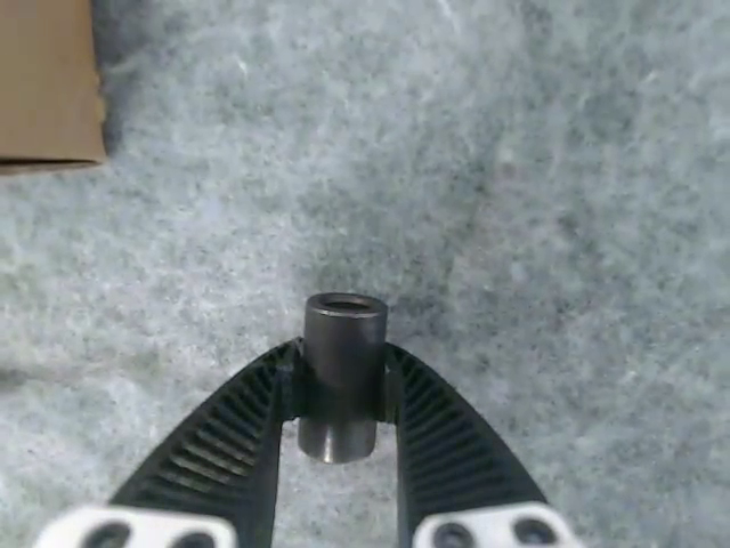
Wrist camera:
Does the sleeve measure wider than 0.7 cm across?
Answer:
Yes.
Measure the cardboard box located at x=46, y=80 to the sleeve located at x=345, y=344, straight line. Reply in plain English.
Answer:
Looks like 8.3 cm.
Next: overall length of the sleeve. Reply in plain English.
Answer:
I make the sleeve about 3.8 cm.
